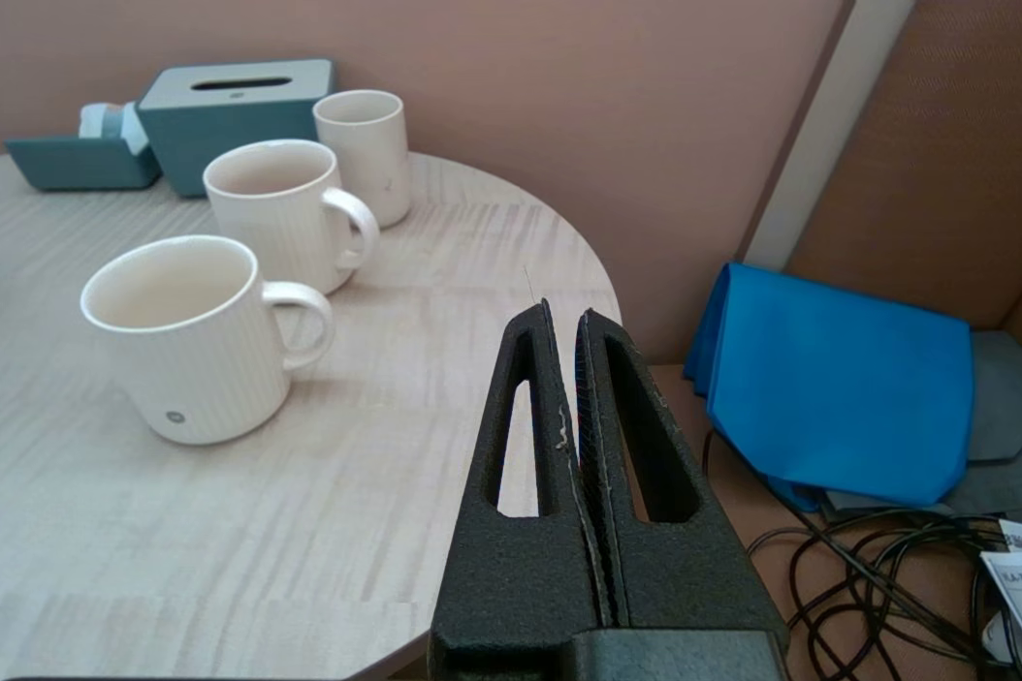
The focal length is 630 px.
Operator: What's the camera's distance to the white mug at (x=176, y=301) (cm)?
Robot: 37.6 centimetres
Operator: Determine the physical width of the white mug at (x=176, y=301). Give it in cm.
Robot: 9.6 centimetres
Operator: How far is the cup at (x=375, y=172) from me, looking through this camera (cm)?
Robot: 52.3 centimetres
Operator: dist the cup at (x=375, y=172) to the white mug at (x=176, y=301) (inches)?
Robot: 8.2 inches
